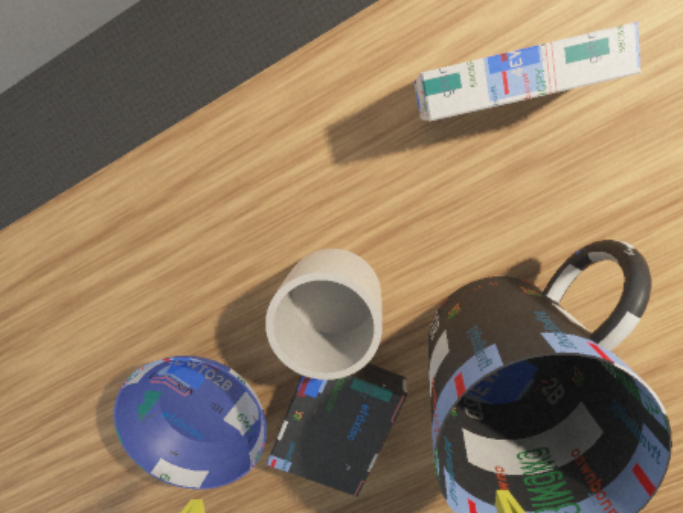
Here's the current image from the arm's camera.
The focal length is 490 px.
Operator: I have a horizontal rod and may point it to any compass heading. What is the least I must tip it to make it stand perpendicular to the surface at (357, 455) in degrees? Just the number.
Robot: 90
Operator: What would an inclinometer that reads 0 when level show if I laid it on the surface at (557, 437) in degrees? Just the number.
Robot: 87
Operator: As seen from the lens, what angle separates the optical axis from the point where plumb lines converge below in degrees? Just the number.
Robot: 17
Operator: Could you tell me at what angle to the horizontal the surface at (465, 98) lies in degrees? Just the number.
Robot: 0
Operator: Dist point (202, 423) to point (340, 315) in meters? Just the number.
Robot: 0.120
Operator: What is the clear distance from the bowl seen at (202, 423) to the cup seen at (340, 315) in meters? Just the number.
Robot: 0.039
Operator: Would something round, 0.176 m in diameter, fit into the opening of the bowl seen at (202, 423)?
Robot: no
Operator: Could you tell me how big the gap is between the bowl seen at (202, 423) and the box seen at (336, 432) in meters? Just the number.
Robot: 0.006
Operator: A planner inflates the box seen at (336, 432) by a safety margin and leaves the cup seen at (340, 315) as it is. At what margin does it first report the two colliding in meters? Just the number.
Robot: 0.004
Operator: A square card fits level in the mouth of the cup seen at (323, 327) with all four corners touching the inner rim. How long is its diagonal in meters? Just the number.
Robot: 0.051
